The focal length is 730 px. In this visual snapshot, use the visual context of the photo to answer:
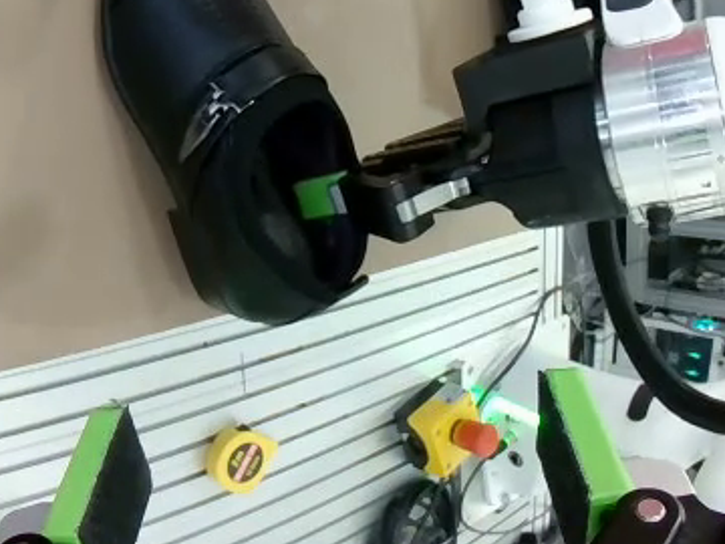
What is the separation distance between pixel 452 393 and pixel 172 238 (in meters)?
0.465

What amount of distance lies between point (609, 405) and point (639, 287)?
2063mm

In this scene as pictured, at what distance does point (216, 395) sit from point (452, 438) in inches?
10.98

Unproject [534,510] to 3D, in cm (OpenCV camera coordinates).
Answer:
(26.0, 36.3, 105.1)

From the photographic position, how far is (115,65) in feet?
1.234

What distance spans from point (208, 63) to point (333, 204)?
9.9 cm

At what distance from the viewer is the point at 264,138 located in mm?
385

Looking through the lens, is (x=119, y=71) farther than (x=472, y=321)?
No

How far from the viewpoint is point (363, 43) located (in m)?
0.514

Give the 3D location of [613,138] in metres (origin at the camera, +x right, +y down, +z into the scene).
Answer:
(0.107, -0.055, 0.297)

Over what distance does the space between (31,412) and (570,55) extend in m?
0.465

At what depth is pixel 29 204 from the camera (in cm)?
36.9

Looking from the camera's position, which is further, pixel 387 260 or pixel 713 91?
pixel 387 260

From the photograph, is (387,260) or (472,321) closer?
(387,260)

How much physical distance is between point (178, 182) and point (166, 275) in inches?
3.11

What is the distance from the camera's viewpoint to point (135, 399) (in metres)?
0.594

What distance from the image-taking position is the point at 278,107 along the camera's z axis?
0.359 metres

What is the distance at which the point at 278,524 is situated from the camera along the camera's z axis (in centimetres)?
72.7

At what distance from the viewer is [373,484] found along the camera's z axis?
0.816 m

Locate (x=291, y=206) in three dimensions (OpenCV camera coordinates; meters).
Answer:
(-0.039, -0.035, 0.396)

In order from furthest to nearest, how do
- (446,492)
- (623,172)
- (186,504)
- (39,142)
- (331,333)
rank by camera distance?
1. (446,492)
2. (331,333)
3. (186,504)
4. (39,142)
5. (623,172)

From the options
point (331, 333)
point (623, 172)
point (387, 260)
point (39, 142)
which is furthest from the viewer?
point (331, 333)

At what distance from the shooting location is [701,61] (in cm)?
28.0
